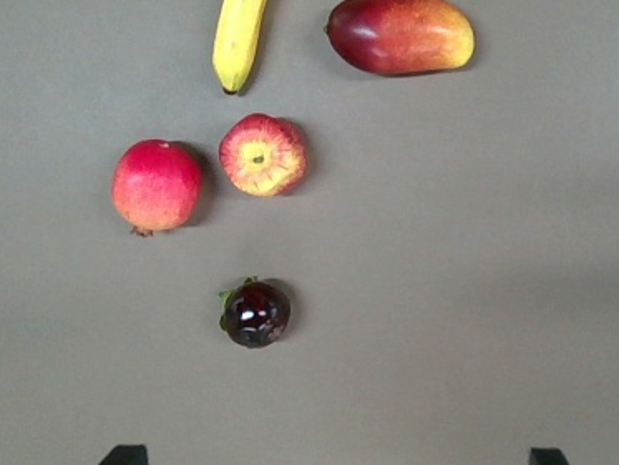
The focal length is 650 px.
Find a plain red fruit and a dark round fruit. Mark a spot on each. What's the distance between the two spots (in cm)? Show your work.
Plain red fruit: pixel (158, 173), depth ≈ 53.8 cm
Dark round fruit: pixel (258, 309), depth ≈ 57.1 cm
Difference in the image plane ≈ 14.1 cm
Depth difference = 57.1 - 53.8 = 3.3 cm
Straight-line distance = sqrt(difference in the image plane^2 + depth difference^2) = sqrt(14.1^2 + 3.3^2) = 14.5 cm
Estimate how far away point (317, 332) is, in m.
0.620
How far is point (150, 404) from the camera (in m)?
0.644
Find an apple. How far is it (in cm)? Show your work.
Pixel: (261, 151)
Edge pixels: (245, 116), (282, 191)
Size in the image = sqrt((282 - 245)^2 + (191 - 116)^2) = 84 px
True size ≈ 6.8 cm
Distance from the camera = focal length * true size / size in the image = 650 * 6.8 / 84 = 52.6 cm
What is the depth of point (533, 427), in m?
0.622
